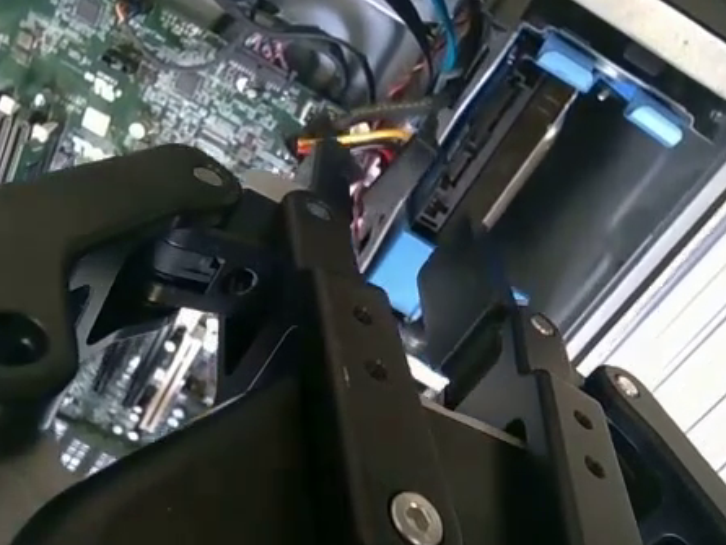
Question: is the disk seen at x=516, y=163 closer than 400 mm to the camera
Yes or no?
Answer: Yes

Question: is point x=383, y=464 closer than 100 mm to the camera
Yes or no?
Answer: Yes

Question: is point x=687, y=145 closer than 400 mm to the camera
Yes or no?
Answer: Yes

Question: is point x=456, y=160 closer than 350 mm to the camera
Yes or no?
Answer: Yes

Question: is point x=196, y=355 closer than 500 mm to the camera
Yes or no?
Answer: Yes

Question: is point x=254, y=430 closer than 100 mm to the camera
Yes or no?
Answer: Yes

